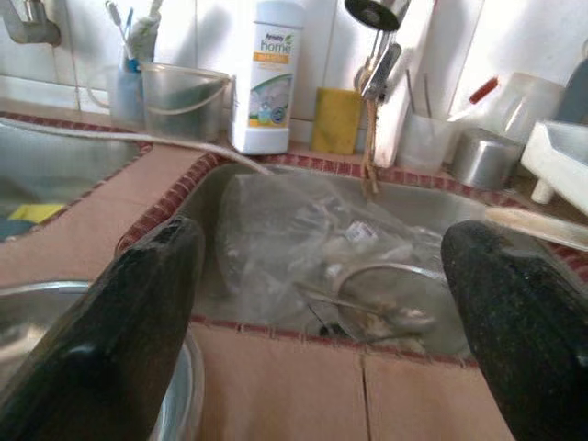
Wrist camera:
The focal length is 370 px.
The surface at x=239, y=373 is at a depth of 7.4 in.
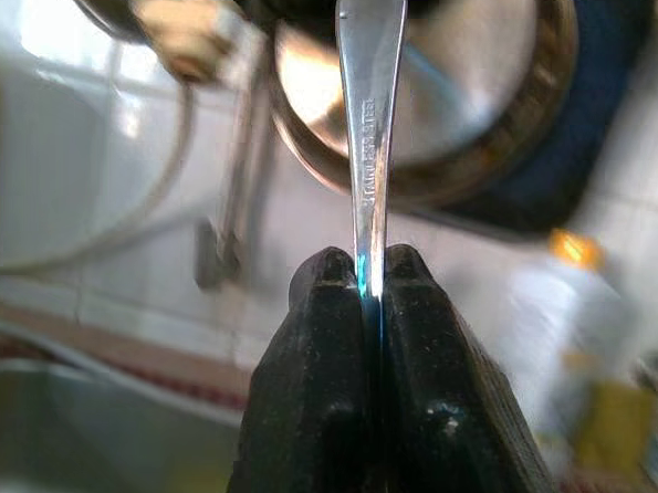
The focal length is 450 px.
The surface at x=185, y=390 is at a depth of 16.8 in.
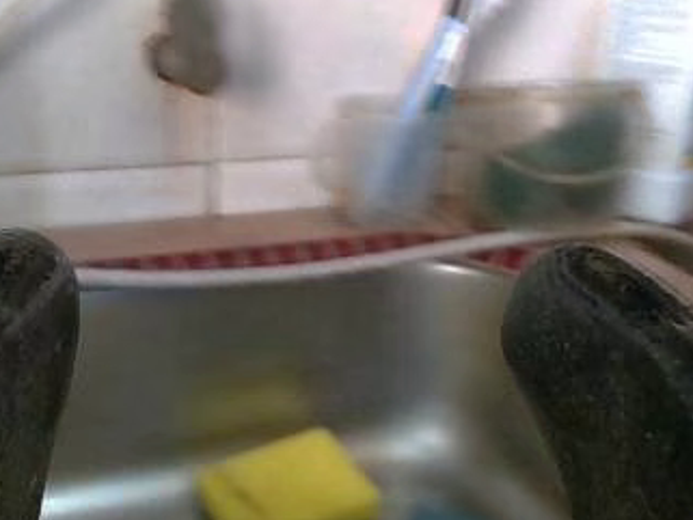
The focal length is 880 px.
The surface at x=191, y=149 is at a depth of 21.9 in.
